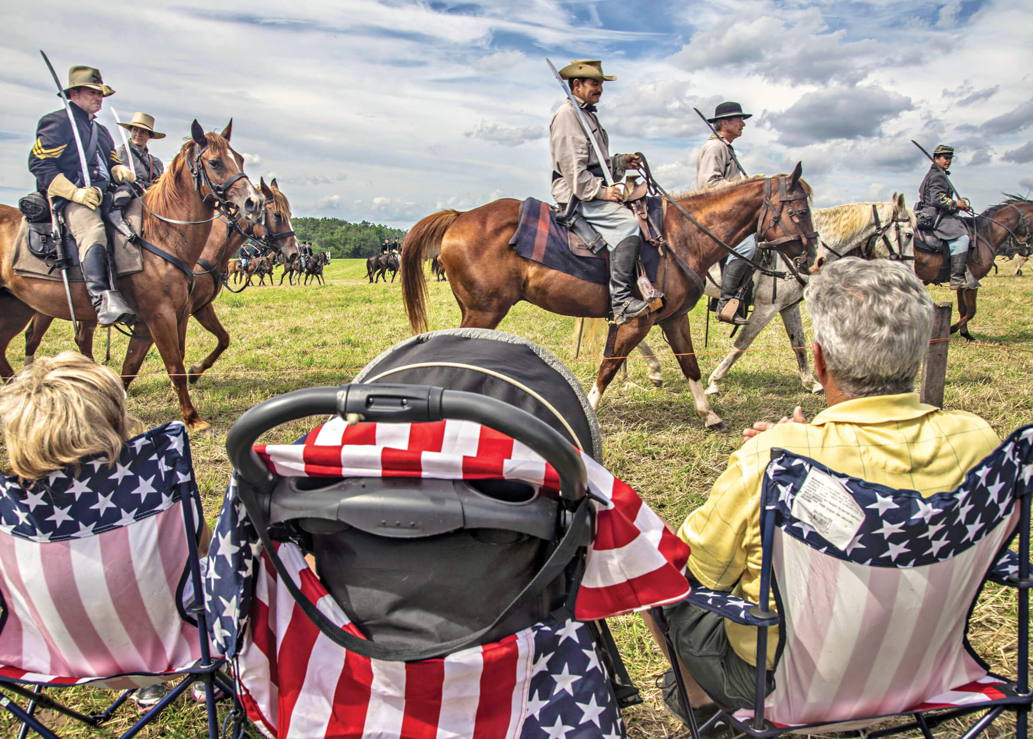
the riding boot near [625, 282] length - 0.4 m
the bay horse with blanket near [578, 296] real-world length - 2.1 m
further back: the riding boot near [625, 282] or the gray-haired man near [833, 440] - The riding boot
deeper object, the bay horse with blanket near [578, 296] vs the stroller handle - The bay horse with blanket
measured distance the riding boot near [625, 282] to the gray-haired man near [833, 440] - 2.0 m
